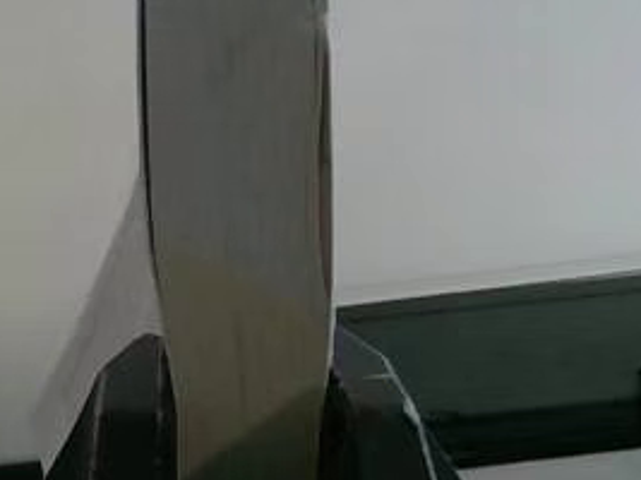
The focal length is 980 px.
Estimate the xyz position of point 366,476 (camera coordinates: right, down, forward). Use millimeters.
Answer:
(3, 18, 78)

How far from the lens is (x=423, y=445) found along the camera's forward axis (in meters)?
0.082

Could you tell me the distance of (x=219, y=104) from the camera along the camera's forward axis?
8.7cm

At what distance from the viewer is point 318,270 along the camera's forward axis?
0.085 metres

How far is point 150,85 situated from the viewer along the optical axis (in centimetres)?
8.8

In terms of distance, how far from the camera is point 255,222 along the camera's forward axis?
8.5 cm

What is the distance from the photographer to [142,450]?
0.076m

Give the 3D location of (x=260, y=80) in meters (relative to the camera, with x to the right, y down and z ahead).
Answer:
(-0.005, -0.014, 0.087)

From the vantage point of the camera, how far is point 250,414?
0.085 meters

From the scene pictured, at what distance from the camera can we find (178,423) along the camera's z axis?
0.084 meters

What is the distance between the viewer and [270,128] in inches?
3.41
